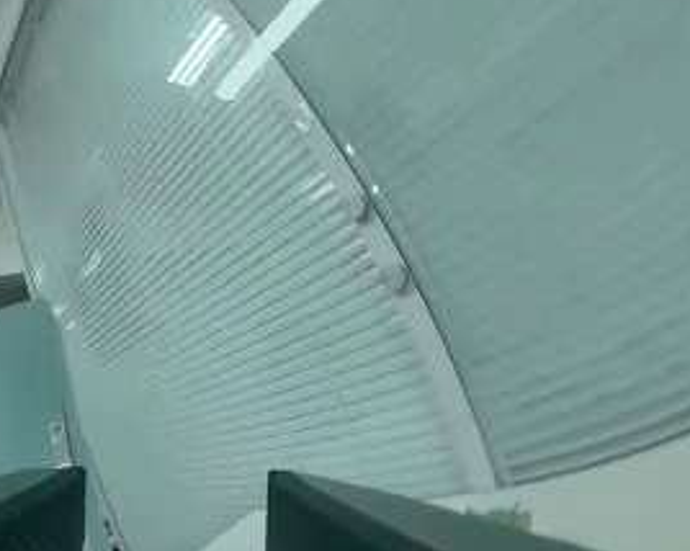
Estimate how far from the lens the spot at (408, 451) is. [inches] 20.8 inches.
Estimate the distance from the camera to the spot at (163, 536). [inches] 31.4 inches.
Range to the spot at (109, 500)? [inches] 35.8 inches.
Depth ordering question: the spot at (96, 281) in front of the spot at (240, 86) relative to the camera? No.
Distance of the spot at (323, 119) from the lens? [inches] 20.3 inches.
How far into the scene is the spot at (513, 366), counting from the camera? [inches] 18.3 inches.
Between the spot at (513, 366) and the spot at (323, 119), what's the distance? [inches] 14.8 inches.
